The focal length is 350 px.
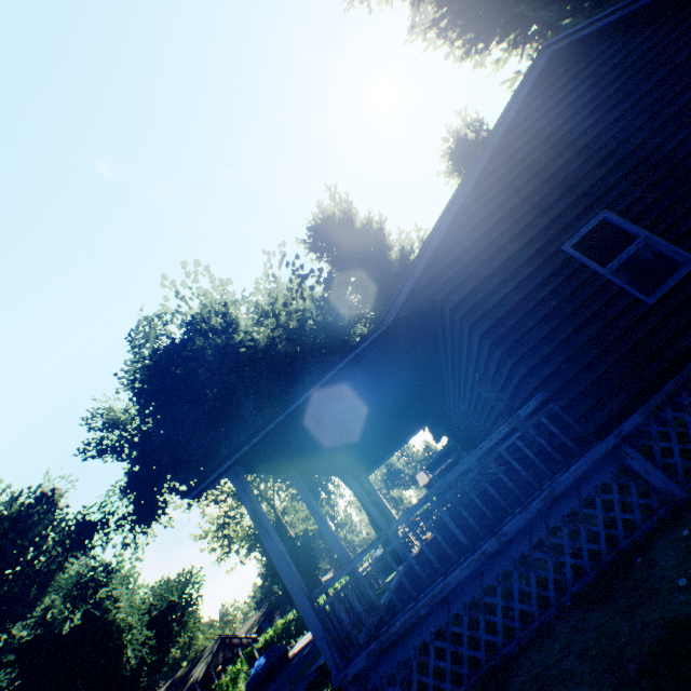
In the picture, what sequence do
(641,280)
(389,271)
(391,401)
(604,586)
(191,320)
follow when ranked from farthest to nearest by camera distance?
(191,320) > (389,271) > (641,280) > (391,401) > (604,586)

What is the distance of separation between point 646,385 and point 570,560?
105 inches

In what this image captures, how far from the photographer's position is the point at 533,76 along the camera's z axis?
6.80 meters

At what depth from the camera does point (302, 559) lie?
74.1 ft

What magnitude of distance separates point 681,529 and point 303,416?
5.45 metres

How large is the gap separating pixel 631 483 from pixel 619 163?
547 centimetres

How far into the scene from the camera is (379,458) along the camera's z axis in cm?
1502

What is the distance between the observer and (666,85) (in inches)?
255

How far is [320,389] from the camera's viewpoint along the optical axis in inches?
234

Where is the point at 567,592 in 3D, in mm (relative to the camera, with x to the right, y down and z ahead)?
(2885, 3208, 4492)

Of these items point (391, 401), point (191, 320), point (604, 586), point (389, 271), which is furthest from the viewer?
point (191, 320)

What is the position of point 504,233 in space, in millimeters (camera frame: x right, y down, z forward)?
(2944, -2066, 6387)

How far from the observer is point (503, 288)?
604cm

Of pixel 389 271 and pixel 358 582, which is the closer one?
pixel 358 582

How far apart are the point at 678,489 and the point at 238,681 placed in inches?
1503

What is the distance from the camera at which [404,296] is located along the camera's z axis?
5.95m

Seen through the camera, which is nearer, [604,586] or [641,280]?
[604,586]

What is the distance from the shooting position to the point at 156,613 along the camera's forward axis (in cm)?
4553

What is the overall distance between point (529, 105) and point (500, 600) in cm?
903

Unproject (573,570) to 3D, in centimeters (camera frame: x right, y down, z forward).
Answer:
(327, 323, 495)

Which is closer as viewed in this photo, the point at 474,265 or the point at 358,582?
the point at 474,265

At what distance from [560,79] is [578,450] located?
24.7 ft

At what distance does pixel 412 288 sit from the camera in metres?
6.04
